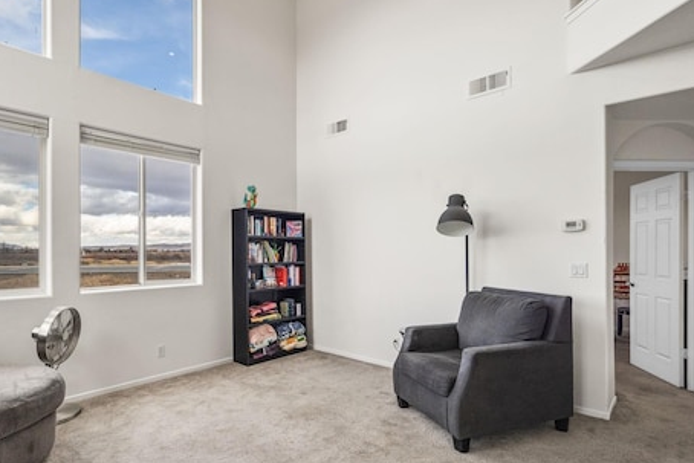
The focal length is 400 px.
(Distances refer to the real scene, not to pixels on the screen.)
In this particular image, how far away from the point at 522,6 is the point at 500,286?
2.31 meters

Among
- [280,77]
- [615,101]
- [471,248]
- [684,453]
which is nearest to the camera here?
[684,453]

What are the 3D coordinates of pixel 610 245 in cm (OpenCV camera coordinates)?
(193, 12, 313)

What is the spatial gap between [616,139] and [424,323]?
223 cm

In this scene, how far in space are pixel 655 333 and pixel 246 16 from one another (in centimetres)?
540

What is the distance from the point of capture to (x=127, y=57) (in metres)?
3.64

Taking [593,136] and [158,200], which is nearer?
[593,136]

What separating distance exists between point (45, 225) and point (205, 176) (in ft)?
4.99

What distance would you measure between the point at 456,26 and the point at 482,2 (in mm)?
264

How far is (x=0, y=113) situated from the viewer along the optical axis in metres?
2.71

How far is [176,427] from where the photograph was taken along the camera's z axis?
2569mm

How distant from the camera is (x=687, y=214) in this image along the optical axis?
3812 millimetres

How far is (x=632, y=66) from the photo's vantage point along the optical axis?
2.97m

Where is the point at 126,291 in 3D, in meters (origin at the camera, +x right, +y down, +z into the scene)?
(-1.97, 0.53, 3.31)

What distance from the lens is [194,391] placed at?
323cm

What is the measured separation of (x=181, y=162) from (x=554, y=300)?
3.51 m

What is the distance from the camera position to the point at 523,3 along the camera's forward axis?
11.5 feet

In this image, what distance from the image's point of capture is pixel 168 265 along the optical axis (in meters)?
3.83

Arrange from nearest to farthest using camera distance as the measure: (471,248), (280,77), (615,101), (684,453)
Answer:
1. (684,453)
2. (615,101)
3. (471,248)
4. (280,77)

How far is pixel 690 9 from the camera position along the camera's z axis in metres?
2.37

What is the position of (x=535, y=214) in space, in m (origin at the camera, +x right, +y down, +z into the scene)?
(1.50, -0.12, 3.36)

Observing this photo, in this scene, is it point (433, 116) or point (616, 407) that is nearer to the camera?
point (616, 407)

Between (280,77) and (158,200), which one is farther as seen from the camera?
(280,77)
